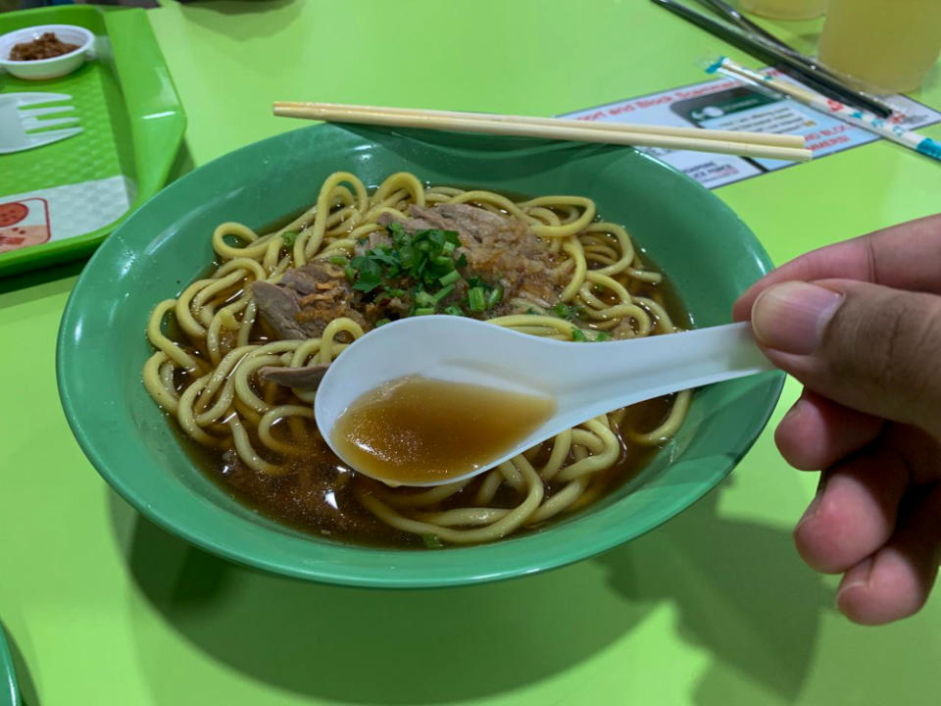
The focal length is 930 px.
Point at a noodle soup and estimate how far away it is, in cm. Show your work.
Pixel: (382, 278)
Opposite edges: (143, 373), (684, 326)
Size in pixels = √((684 - 143)² + (373 - 326)²) = 543 px
True size ≈ 17.7 cm
Depth = focal length × true size / size in pixels = 930 × 17.7 / 543 = 30.3 cm
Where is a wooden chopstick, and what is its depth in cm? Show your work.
Pixel: (561, 128)
Opposite edges: (274, 109), (812, 156)
Size in pixels = √((812 - 274)² + (156 - 109)²) = 540 px
True size ≈ 19.0 cm
Depth = focal length × true size / size in pixels = 930 × 19.0 / 540 = 32.7 cm
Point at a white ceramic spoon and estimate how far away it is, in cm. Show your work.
Pixel: (533, 367)
Opposite edges: (325, 375), (768, 363)
Size in pixels = √((768 - 325)² + (375 - 363)²) = 443 px
True size ≈ 12.7 cm
Depth = focal length × true size / size in pixels = 930 × 12.7 / 443 = 26.7 cm
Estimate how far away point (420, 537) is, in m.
0.26
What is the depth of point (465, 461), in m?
0.26
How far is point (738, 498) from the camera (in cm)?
27.0
